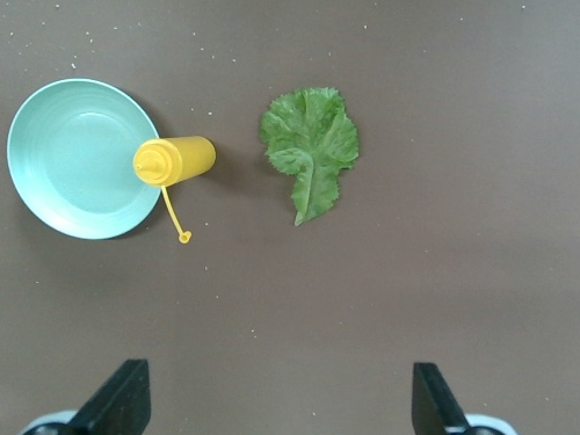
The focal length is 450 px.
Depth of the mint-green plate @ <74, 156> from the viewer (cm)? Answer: 58.6 centimeters
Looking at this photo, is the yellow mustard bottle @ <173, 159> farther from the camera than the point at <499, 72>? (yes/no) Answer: No
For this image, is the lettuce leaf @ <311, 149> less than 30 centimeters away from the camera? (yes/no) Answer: No
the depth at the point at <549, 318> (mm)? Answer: 579 millimeters
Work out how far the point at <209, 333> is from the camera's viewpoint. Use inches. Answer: 24.8 inches
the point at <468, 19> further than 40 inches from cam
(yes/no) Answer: No
